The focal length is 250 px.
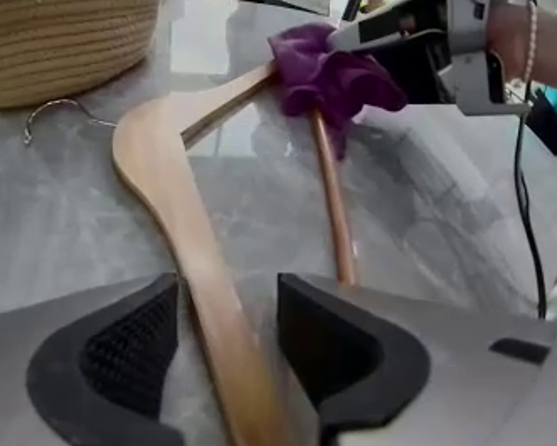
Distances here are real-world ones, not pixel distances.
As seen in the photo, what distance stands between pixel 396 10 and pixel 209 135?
0.598 feet

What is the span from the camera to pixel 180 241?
115 mm

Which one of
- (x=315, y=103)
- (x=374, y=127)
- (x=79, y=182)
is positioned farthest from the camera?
(x=374, y=127)

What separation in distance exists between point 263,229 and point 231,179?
0.038m

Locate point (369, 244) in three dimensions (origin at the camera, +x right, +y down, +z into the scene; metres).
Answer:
(0.056, 0.015, 0.161)

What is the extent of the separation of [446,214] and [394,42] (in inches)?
5.78

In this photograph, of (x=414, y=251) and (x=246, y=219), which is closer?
(x=246, y=219)

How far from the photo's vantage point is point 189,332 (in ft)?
0.349

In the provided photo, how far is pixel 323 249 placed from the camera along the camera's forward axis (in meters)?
0.149

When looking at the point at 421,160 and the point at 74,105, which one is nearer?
the point at 74,105

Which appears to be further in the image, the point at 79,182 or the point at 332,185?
the point at 332,185

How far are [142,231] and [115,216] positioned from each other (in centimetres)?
1.8

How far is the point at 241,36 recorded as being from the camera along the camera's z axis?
293 millimetres

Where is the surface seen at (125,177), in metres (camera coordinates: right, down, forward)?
(-0.083, -0.022, 0.122)

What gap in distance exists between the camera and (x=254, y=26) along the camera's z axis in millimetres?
334

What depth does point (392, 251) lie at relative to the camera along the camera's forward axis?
16.5cm

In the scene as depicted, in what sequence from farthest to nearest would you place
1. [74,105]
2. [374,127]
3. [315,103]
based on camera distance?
[374,127]
[315,103]
[74,105]

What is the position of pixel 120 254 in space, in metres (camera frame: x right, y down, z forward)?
(-0.075, 0.019, 0.111)

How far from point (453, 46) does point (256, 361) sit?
23.2 centimetres

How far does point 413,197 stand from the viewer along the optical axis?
0.658ft

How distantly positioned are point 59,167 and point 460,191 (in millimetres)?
330

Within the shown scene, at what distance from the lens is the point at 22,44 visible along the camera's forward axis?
3.40 inches

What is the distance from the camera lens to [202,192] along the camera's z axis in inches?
5.59
